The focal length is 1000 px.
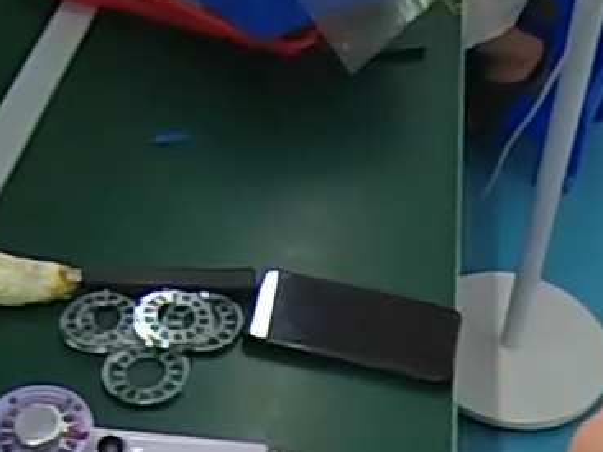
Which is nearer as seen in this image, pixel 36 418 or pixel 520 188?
pixel 36 418

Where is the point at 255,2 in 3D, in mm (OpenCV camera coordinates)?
(-48, -234, 1053)

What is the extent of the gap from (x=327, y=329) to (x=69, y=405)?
20.7 cm

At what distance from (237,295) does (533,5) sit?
1352 mm

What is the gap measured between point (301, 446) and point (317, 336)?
9.8 cm

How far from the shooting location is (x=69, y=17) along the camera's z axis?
1075 mm

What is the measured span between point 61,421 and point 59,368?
11.6 centimetres

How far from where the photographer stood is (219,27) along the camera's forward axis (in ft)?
3.19

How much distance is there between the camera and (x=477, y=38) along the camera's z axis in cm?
188.2

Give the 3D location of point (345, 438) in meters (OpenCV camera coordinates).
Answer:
(0.031, 0.145, 0.678)

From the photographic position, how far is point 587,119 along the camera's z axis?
2.35 m

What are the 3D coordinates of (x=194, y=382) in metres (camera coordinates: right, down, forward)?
(-0.077, 0.113, 0.719)

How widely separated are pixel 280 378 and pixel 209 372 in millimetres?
52

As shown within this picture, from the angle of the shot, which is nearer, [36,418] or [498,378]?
[36,418]

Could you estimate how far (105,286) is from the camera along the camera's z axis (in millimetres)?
759

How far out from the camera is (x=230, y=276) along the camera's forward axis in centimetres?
77.6

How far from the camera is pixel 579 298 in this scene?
1990 mm

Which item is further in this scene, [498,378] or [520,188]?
[520,188]

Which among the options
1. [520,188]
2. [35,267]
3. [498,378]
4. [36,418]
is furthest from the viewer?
[520,188]

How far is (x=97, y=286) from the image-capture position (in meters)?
0.76

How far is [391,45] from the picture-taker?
1.01m

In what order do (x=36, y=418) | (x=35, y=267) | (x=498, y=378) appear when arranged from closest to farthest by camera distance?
(x=36, y=418) → (x=35, y=267) → (x=498, y=378)

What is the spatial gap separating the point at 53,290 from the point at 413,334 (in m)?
0.27
